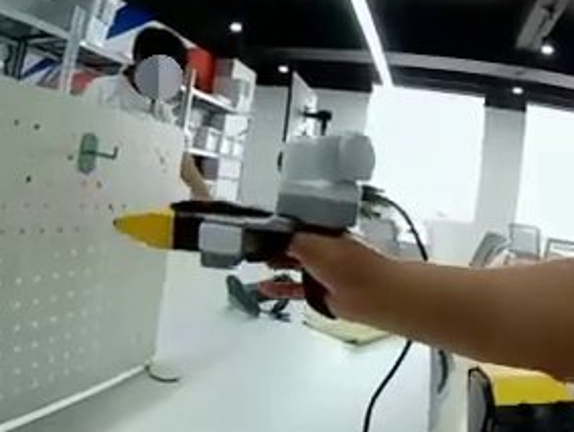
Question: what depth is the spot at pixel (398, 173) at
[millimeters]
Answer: Somewhere near 5640 mm.

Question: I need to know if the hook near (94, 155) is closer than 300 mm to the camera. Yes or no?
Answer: No

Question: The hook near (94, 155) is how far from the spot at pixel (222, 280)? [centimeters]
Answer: About 85.2 cm.

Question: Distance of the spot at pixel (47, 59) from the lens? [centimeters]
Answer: Looks like 276.3 cm.

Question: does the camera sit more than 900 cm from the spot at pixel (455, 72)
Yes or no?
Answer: No

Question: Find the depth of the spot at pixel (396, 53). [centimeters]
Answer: The depth is 486.1 cm.

